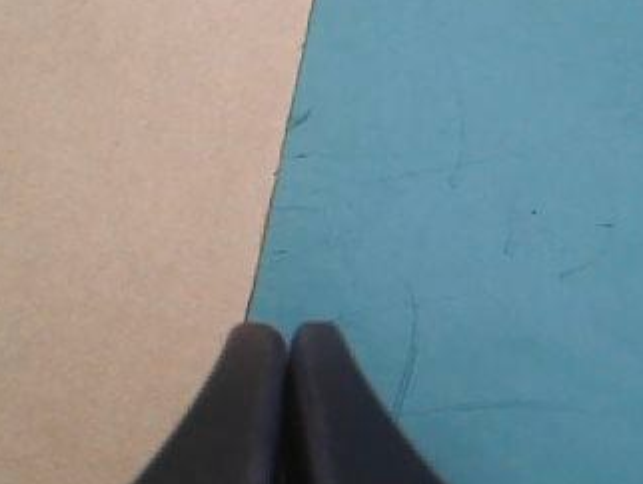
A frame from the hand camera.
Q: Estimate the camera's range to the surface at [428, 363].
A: 26.6 cm
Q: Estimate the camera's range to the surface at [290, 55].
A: 27.5 cm
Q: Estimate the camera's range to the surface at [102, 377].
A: 25.5 cm
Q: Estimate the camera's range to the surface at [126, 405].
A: 25.4 cm
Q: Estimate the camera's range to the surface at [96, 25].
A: 27.6 cm
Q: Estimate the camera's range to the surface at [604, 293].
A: 26.8 cm
